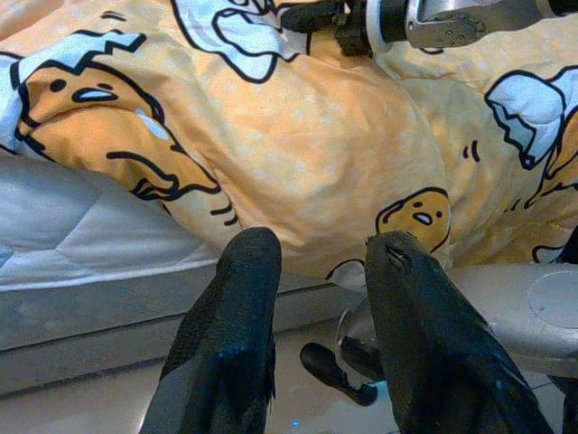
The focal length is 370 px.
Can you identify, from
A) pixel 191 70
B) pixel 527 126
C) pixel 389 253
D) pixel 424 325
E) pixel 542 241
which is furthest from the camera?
pixel 542 241

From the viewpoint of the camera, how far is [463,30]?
1.028ft

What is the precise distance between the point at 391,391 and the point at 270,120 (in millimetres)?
308

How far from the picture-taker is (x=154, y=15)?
15.01 inches

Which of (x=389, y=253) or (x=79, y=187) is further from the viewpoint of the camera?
(x=79, y=187)

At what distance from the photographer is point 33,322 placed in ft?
1.53

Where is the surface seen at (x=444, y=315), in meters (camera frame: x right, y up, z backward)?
(0.027, -0.018, -0.066)

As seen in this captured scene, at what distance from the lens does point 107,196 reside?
34.5 centimetres

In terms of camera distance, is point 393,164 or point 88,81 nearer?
point 88,81

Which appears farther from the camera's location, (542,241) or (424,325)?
(542,241)

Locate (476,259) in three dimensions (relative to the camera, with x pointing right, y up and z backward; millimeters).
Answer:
(287, -68, -579)

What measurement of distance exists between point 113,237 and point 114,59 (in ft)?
0.55

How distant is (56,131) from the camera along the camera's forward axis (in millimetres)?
276

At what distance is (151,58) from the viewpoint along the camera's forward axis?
0.33 meters

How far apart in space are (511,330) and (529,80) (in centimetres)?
32.0

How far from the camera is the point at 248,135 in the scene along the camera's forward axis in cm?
34.6

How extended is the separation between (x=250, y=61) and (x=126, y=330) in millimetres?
447

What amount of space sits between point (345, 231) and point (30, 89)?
294 mm

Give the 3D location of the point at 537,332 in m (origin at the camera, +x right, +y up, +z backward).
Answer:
(0.186, -0.089, -0.280)

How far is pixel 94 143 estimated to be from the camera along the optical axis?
28.2cm

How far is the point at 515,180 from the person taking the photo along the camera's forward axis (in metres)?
0.46

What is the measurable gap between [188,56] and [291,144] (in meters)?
0.14

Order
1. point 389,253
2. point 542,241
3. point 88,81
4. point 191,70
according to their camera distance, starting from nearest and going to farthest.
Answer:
point 389,253 < point 88,81 < point 191,70 < point 542,241
